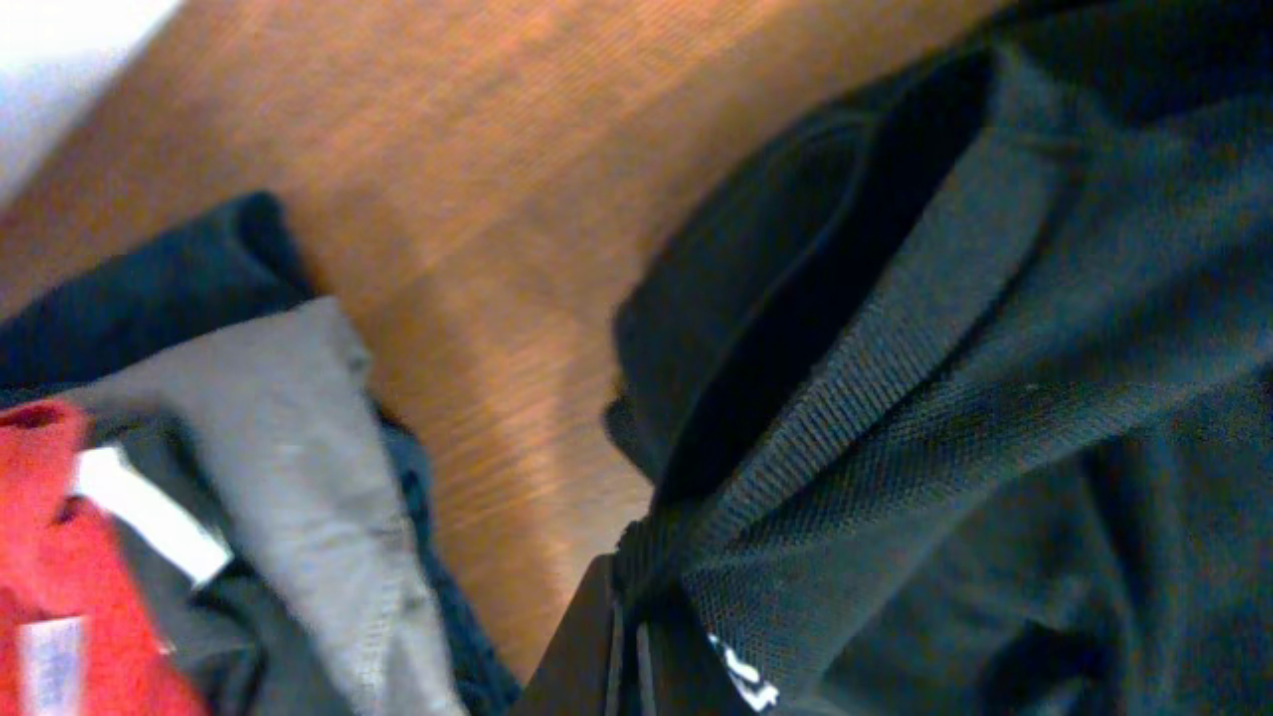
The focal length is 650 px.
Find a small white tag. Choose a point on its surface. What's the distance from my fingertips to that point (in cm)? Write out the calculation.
Where the fingertips would meet: at (632, 587), depth ≈ 9.5 cm
Small white tag: at (112, 484), depth ≈ 21.5 cm
Ahead = object depth - fingertip depth = 21.5 - 9.5 = 12.0 cm
Right of the fingertips ≈ -17.6 cm
Down from the fingertips ≈ 0.8 cm
Total distance = sqrt(ahead^2 + right^2 + down^2) = sqrt(12.0^2 + (-17.6)^2 + 0.8^2) = 21.3 cm
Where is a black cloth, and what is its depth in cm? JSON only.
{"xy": [951, 436], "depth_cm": 13.7}
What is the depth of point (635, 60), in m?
0.223
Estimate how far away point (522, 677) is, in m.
0.295
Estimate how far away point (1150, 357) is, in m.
0.152
